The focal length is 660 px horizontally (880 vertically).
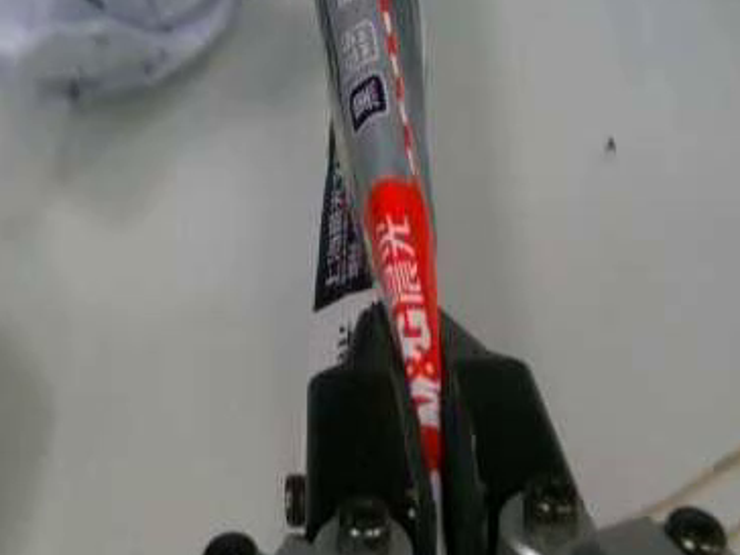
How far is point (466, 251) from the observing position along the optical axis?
0.601ft

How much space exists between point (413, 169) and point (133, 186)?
120mm

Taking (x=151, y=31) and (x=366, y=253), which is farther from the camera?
(x=151, y=31)

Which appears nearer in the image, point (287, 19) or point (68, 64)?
point (68, 64)

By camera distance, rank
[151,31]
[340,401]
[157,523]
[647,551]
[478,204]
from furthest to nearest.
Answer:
1. [151,31]
2. [478,204]
3. [157,523]
4. [340,401]
5. [647,551]

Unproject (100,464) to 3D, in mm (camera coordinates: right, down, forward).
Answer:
(-71, 37, 169)

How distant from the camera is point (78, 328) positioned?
192 millimetres

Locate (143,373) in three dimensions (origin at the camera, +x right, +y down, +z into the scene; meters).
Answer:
(-0.063, 0.020, 0.181)

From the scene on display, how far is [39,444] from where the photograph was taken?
0.573ft

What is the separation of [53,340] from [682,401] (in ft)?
0.559

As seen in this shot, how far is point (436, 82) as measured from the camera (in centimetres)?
21.6

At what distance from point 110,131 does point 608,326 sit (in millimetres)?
171

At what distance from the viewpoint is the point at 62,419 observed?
0.582 feet

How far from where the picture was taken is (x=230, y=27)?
0.248 meters

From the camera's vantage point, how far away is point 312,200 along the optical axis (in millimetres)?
201

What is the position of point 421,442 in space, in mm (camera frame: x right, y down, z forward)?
(9, 21, 113)

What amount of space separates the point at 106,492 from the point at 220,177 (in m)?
0.083

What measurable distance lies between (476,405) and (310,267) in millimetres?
89

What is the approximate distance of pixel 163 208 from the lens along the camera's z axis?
0.209 m

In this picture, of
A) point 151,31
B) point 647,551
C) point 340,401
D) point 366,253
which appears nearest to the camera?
point 647,551

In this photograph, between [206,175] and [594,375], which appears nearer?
[594,375]

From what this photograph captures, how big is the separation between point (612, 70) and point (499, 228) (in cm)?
5.6

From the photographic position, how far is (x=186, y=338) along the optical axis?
184 millimetres
